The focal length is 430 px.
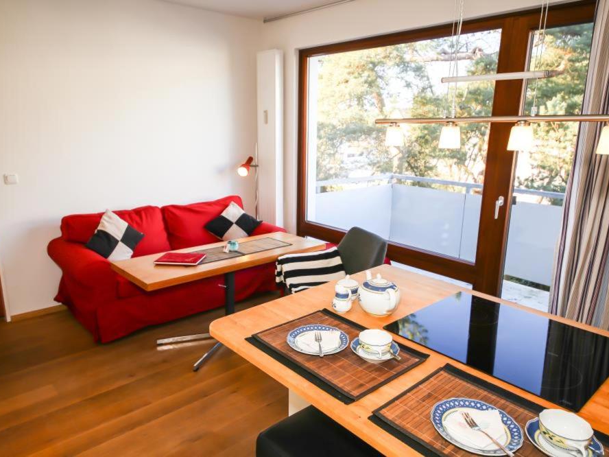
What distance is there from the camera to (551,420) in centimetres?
112

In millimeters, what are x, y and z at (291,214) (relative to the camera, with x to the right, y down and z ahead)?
(-148, -164, 4988)

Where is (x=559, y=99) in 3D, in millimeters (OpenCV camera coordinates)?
(1676, -843, 2811)

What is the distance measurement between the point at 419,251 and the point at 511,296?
0.81 metres

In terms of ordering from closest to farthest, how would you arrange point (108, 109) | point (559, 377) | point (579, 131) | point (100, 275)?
1. point (559, 377)
2. point (579, 131)
3. point (100, 275)
4. point (108, 109)

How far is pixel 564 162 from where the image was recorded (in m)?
2.84

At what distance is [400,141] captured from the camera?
1.90m

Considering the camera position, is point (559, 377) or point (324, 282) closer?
point (559, 377)

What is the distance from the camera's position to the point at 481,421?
3.92 feet

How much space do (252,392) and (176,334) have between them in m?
1.03

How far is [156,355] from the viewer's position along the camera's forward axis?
316 cm

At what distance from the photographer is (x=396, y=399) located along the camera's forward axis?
1.29m

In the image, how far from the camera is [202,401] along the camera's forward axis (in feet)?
8.66

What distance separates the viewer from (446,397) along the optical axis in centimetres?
131

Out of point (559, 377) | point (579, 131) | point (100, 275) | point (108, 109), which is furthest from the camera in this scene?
point (108, 109)

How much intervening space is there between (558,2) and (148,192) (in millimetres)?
3685

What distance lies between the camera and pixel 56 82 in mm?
3612

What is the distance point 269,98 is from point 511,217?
2.81 meters

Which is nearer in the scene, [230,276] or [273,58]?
[230,276]

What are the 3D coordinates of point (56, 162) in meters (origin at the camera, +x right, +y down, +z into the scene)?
(-2.14, -0.57, 3.69)

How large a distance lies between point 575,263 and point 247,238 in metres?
2.39

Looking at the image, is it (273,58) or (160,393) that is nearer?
(160,393)

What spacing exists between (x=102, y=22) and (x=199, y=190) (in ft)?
5.81
